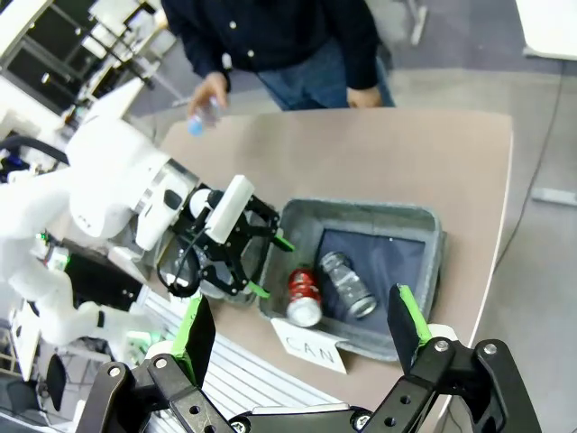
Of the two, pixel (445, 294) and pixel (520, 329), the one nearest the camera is pixel (445, 294).
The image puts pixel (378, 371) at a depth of 48.2cm.
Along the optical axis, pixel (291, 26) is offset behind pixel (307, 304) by 12.1cm.
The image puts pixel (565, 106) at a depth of 119.8cm.
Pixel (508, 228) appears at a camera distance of 122.3cm.
